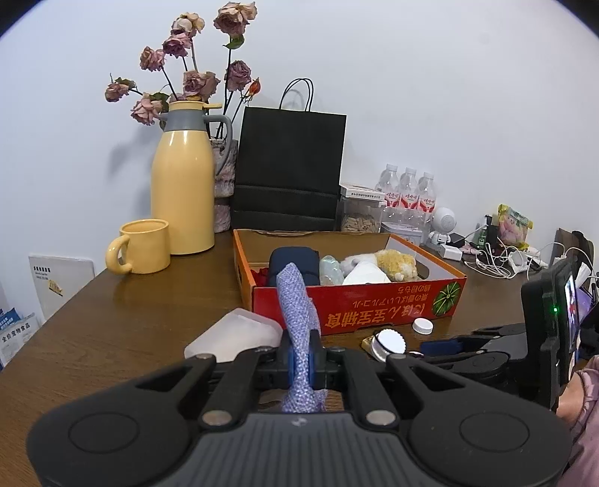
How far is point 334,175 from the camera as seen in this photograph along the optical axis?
25.01 inches

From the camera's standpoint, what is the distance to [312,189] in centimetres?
65.1

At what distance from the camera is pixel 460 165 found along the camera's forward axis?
2.431 ft

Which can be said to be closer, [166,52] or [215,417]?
[215,417]

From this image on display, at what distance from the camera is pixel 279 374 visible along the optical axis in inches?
3.87

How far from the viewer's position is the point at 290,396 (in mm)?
104

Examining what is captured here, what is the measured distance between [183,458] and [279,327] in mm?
233

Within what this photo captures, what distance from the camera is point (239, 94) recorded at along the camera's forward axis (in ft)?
2.087

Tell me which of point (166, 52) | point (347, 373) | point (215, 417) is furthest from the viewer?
point (166, 52)

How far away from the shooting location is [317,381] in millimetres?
101

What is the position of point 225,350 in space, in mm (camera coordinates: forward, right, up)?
(233, -66, -70)

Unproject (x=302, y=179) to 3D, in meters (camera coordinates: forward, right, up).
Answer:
(0.643, 0.006, 0.218)

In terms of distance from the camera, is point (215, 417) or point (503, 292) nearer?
point (215, 417)

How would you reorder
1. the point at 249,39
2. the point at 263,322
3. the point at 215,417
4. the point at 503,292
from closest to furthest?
the point at 215,417, the point at 263,322, the point at 503,292, the point at 249,39

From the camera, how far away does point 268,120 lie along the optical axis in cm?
59.3

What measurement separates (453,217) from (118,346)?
861 millimetres

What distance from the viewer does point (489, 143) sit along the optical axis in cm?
70.8

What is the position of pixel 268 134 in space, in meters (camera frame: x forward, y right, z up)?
(0.604, -0.075, 0.325)

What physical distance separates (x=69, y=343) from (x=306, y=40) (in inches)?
34.03

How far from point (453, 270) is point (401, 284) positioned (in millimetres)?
144

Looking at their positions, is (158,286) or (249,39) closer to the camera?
(158,286)

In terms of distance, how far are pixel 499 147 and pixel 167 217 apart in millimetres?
1029

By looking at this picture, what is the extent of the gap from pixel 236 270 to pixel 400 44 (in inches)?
31.60
